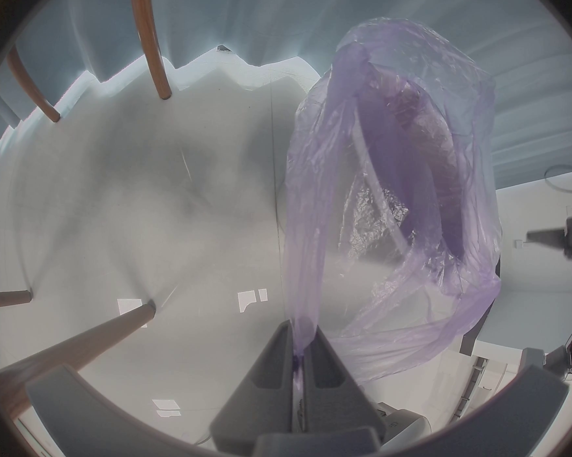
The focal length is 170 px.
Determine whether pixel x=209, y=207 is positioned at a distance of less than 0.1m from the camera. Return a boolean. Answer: False
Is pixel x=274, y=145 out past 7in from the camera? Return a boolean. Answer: True
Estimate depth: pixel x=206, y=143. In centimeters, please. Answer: 28.6cm
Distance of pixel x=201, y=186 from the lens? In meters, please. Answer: 0.277m
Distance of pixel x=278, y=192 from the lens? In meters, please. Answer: 0.320m
